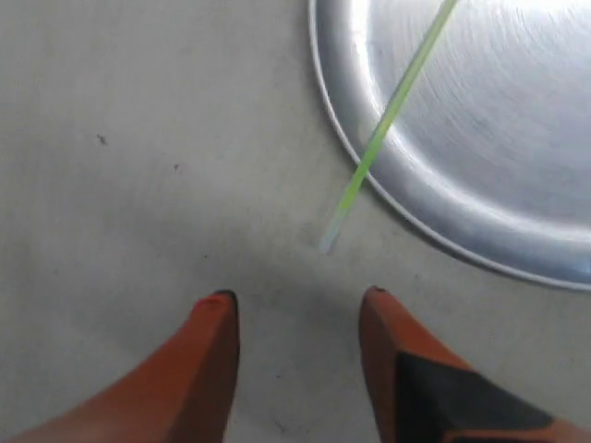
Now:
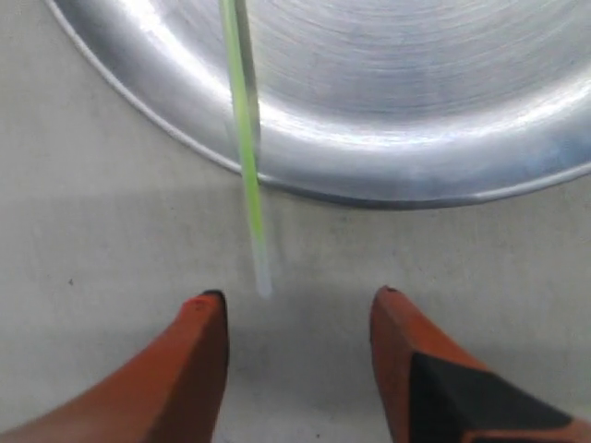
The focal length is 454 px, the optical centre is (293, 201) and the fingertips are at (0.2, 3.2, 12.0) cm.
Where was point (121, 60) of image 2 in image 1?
[328, 52]
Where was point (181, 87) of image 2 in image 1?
[352, 90]
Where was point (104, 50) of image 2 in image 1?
[322, 39]
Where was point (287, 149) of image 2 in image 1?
[390, 164]
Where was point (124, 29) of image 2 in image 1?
[341, 33]
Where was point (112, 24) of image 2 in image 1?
[337, 27]
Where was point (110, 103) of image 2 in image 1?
[293, 69]
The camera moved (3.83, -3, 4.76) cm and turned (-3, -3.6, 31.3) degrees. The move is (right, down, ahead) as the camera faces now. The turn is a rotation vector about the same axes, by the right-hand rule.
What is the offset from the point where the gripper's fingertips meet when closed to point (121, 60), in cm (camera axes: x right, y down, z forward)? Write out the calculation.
Same point in image 1: (328, 52)
Lens distortion: small
With the camera's turn undone = (328, 52) rotated by (3, 3.6, -31.3) degrees = (266, 22)
Shift in x = 266 - 121 = 145 px
Pixels from centre = 266 - 293 = -27 px
Depth = (focal length × move right - pixels from centre × move ahead) / shift = (454 × 3.83 - (-27) × 4.76) / 145 = (1738.82 - (-128.52)) / 145 = 1867.34 / 145 = 12.9 cm
Right of the camera = (x - centre x) × depth / focal length = (121 - 293) × 12.9 / 454 = -4.9 cm
Down from the camera = (y - centre y) × depth / focal length = (60 - 201) × 12.9 / 454 = -4.0 cm
Offset = (right, down, depth) - fingertips = (-4.9, -4.0, 12.9) - (0.2, 3.2, 12.0) = (-5.1, -7.2, 0.9) cm
Would the fingertips close on that exact spot? no
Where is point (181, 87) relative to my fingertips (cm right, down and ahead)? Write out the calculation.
Same point in image 1: (352, 90)
Lens distortion: small
With the camera's turn undone = (352, 90) rotated by (3, 3.6, -31.3) degrees = (307, 42)
Shift in x = 307 - 181 = 126 px
Pixels from centre = 307 - 293 = 14 px
Depth = (focal length × move right - pixels from centre × move ahead) / shift = (454 × 3.83 - 14 × 4.76) / 126 = (1738.82 - 66.64) / 126 = 1672.18 / 126 = 13.3 cm
Right of the camera = (x - centre x) × depth / focal length = (181 - 293) × 13.3 / 454 = -3.3 cm
Down from the camera = (y - centre y) × depth / focal length = (87 - 201) × 13.3 / 454 = -3.3 cm
Offset = (right, down, depth) - fingertips = (-3.3, -3.3, 13.3) - (0.2, 3.2, 12.0) = (-3.5, -6.5, 1.3) cm
Would the fingertips close on that exact spot? no
